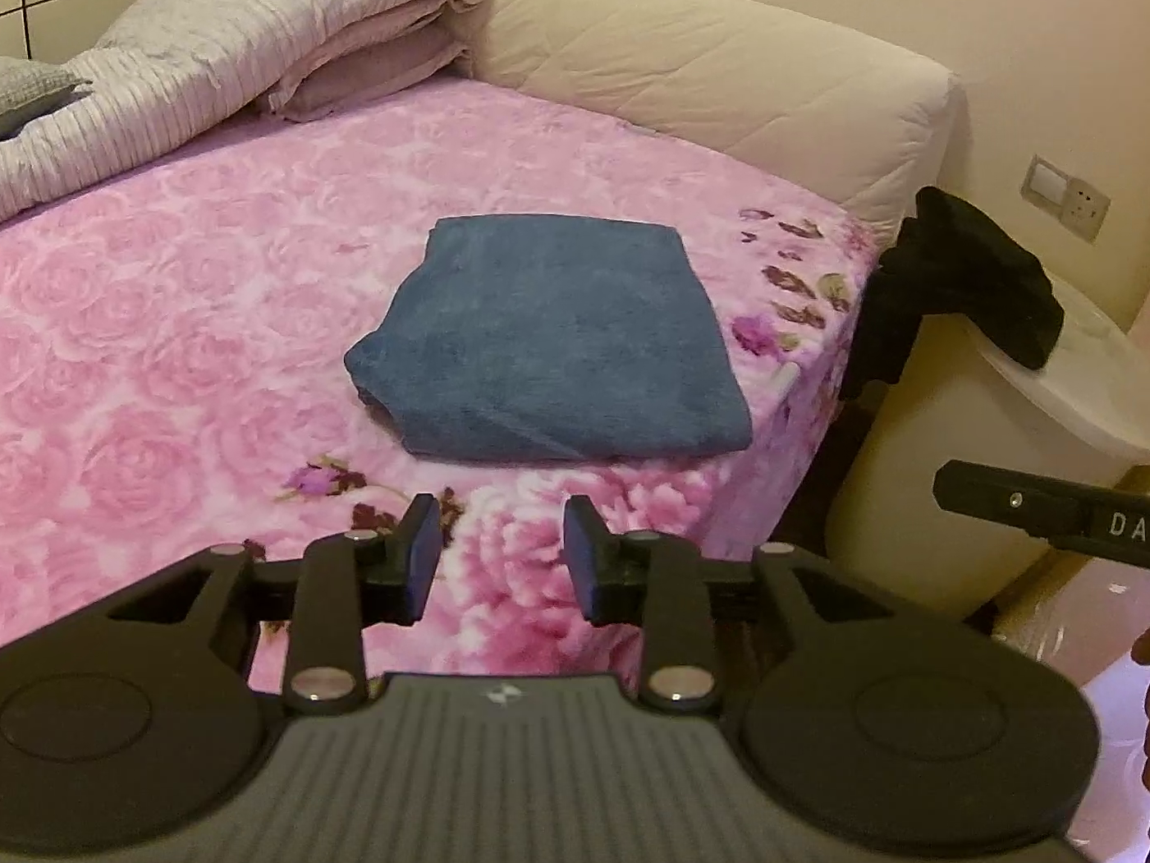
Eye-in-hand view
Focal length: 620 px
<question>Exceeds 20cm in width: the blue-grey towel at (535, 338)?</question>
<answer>Yes.</answer>
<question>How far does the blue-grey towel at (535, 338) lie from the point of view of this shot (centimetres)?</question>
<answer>Roughly 41.3cm.</answer>
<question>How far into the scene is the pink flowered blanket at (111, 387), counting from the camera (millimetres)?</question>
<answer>413mm from the camera.</answer>
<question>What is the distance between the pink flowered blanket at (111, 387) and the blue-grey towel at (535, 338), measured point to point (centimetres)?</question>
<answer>About 33.5cm.</answer>
